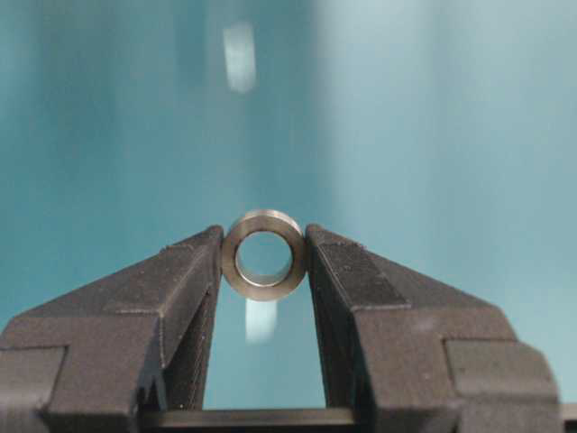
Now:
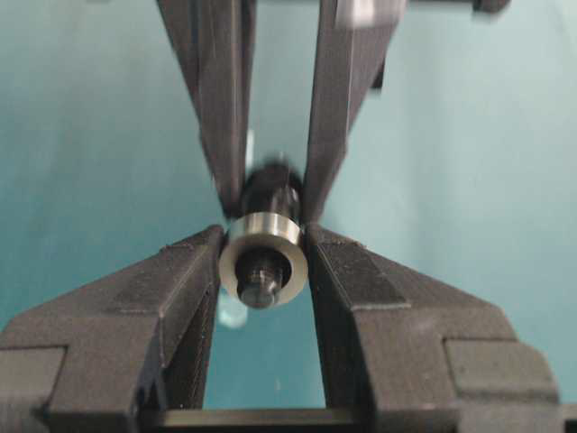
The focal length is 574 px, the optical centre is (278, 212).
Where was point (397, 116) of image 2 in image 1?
out of view
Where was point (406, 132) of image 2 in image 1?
out of view
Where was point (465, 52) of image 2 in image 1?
out of view
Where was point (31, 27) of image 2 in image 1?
out of view
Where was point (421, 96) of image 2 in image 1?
out of view
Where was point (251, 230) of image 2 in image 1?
moved
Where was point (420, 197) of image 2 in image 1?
out of view
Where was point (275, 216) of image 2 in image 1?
moved
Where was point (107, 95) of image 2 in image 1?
out of view
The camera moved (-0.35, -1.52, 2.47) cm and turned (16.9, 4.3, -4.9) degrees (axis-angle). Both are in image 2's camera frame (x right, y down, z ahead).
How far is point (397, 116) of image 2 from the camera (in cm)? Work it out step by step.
Same point in image 1: out of view, so can't triangulate
Depth: about 23.8 cm
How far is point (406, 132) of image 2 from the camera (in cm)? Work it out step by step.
Same point in image 1: out of view, so can't triangulate
Depth: about 23.5 cm
